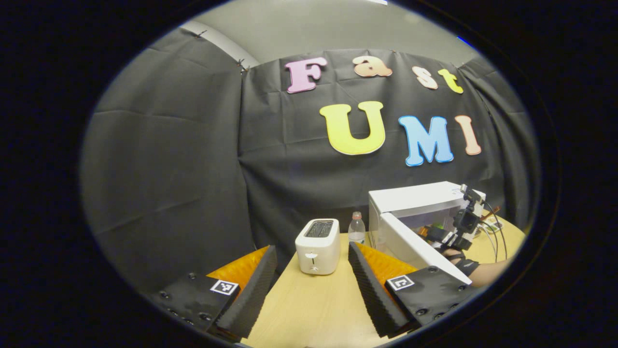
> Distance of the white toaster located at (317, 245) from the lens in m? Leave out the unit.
0.433
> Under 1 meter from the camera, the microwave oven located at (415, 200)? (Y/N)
Y
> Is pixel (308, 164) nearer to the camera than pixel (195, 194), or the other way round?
pixel (195, 194)
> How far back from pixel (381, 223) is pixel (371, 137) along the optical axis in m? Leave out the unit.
0.338
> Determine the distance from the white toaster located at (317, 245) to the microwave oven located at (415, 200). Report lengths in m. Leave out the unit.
0.363
